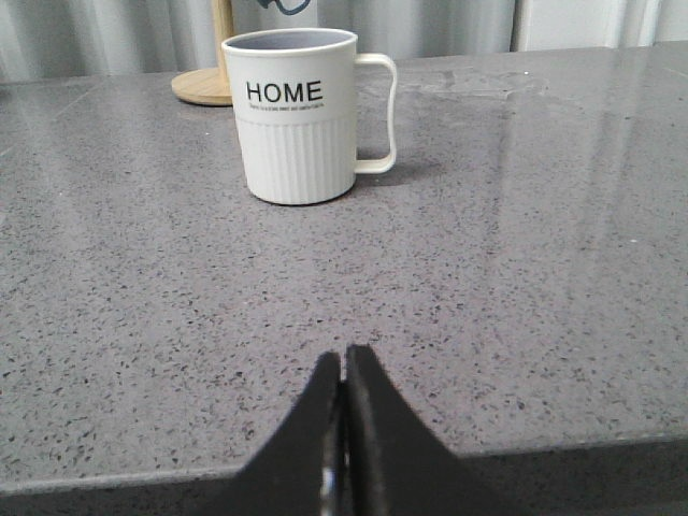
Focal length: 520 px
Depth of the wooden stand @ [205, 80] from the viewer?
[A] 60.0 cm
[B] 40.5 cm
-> [A] 60.0 cm
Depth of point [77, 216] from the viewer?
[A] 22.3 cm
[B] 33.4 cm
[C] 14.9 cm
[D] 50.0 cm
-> [B] 33.4 cm
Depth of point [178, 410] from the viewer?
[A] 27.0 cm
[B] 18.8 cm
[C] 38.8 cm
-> [B] 18.8 cm
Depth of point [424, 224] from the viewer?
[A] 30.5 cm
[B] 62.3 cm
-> [A] 30.5 cm
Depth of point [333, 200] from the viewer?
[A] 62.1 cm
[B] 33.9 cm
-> [B] 33.9 cm
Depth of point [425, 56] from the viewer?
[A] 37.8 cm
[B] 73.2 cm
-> [B] 73.2 cm
